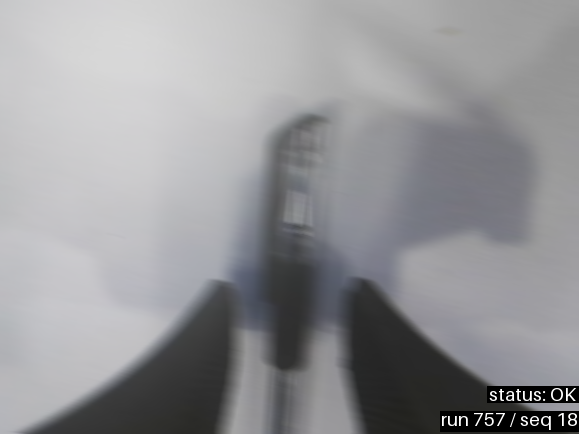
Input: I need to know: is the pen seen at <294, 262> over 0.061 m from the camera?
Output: yep
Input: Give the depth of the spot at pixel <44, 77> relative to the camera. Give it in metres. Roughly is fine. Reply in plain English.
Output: The scene depth at the spot at pixel <44, 77> is 0.11 m.
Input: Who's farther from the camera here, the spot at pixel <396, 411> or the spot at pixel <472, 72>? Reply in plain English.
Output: Between the spot at pixel <396, 411> and the spot at pixel <472, 72>, the greater distance from the camera belongs to the spot at pixel <472, 72>.
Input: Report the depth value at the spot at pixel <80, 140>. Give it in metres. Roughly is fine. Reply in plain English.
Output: The estimated depth of the spot at pixel <80, 140> from the camera is 0.12 m.
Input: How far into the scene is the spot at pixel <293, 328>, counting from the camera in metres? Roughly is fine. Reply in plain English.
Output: The spot at pixel <293, 328> lies at roughly 0.12 m from the camera.
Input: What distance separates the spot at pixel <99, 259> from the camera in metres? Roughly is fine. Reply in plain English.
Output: The estimated depth of the spot at pixel <99, 259> from the camera is 0.13 m.
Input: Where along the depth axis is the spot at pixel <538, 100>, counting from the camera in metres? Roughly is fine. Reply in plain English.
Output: The camera sees the spot at pixel <538, 100> at a depth of 0.11 m.
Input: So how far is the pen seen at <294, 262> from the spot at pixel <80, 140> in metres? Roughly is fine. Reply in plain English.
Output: The pen seen at <294, 262> and the spot at pixel <80, 140> sit about 0.06 m from each other.
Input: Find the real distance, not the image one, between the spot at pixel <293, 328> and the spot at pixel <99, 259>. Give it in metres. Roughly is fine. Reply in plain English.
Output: Measured point to point, the spot at pixel <293, 328> and the spot at pixel <99, 259> are 0.06 m apart.
